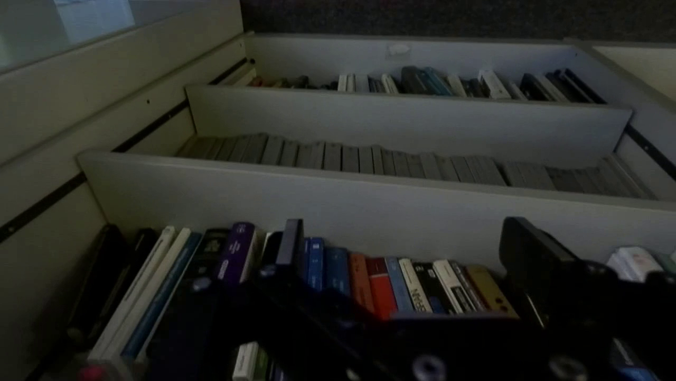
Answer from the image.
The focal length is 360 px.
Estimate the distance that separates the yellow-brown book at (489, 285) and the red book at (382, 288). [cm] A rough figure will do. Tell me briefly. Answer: My estimate is 17 cm.
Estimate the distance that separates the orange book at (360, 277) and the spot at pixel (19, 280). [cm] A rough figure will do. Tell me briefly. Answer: My estimate is 50 cm.
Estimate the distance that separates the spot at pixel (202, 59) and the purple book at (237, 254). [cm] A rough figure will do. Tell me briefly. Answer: My estimate is 57 cm.
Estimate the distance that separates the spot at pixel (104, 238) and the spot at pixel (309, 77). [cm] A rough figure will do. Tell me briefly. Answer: My estimate is 77 cm.
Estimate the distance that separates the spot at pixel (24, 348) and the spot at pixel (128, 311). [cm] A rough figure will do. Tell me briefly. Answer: My estimate is 17 cm.
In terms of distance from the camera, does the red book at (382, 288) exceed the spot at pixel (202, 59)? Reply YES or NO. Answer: NO.
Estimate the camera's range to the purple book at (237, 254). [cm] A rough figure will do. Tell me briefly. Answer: About 58 cm.
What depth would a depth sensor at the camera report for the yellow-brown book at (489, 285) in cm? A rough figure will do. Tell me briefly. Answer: 59 cm from the camera.
